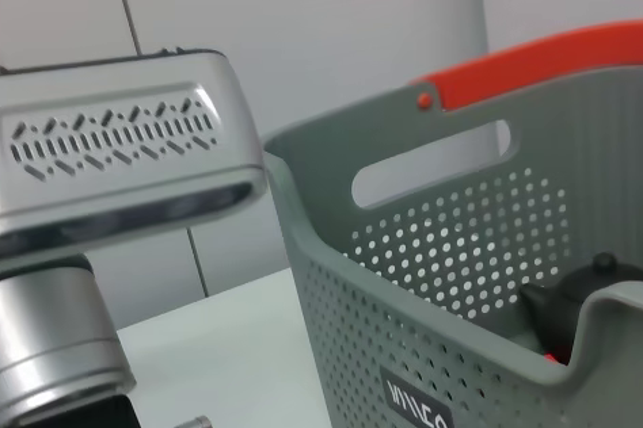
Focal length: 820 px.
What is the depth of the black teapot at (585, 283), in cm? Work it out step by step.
Actual size ≈ 6.4 cm
Edges: (536, 332), (614, 257)
Apparent size = √((614 − 536)² + (332 − 257)²) = 108 px
Depth = focal length × actual size ÷ apparent size = 820 × 6.4 ÷ 108 = 48.6 cm
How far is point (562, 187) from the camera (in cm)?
53.0
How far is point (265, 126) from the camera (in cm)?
79.6
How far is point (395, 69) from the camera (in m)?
0.808
